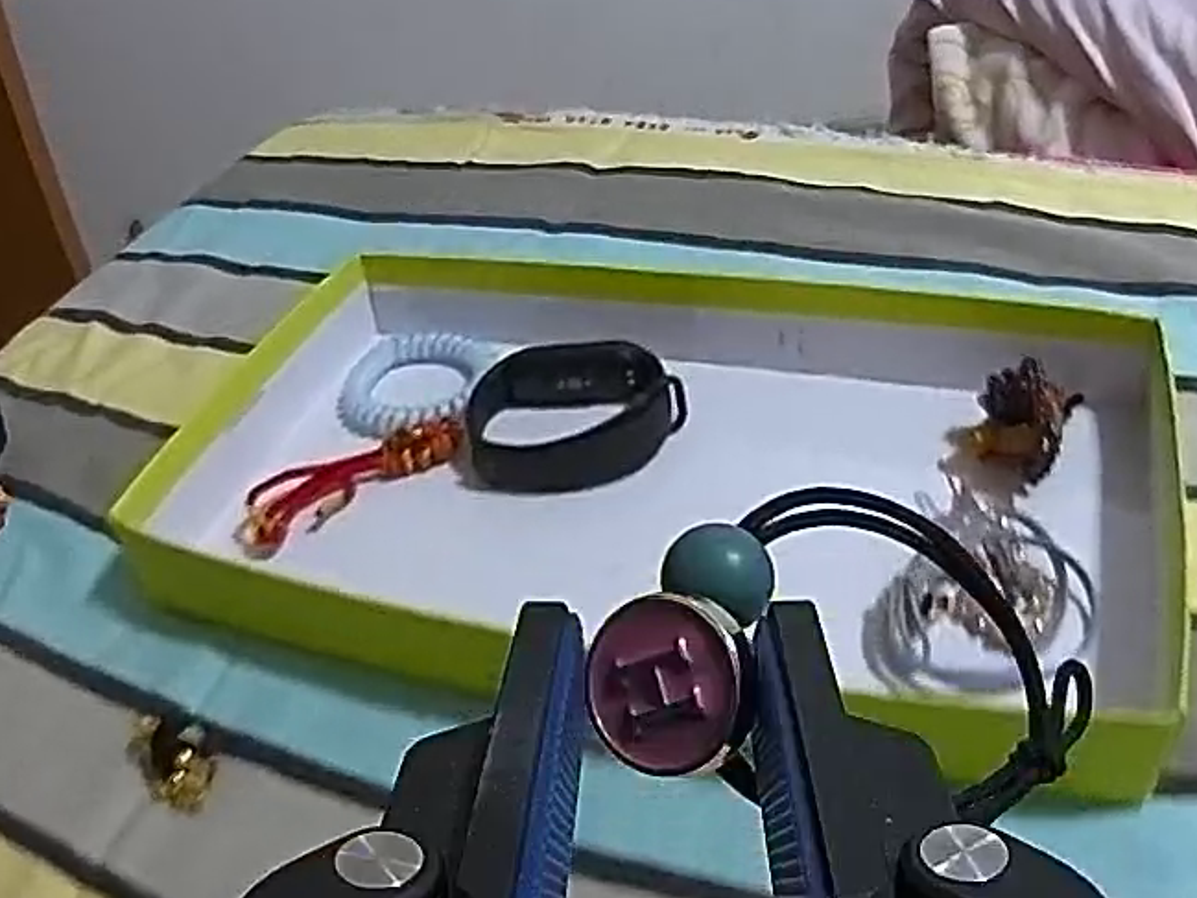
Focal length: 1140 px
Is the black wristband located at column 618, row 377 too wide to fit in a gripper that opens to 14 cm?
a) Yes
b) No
b) No

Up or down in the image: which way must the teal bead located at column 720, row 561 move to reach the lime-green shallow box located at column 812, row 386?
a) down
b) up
b) up

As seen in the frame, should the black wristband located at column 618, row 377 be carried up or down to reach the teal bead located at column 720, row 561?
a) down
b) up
a) down

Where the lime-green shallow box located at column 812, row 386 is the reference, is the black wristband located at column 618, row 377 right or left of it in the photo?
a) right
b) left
b) left

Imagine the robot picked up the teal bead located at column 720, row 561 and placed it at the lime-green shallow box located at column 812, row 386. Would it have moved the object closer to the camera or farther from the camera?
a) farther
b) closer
a) farther

